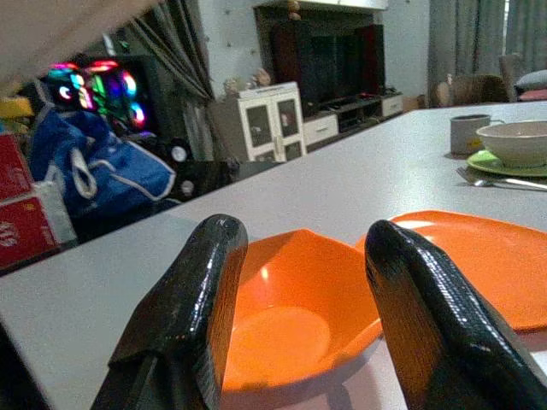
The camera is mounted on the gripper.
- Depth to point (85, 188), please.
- 672 millimeters
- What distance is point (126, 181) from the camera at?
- 761 millimeters
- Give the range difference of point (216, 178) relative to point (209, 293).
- 932 millimeters
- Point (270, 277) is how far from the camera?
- 351 millimeters
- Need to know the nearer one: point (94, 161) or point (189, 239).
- Point (189, 239)
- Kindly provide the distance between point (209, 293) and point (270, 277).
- 291 millimeters
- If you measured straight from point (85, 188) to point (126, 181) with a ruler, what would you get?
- 100 millimeters
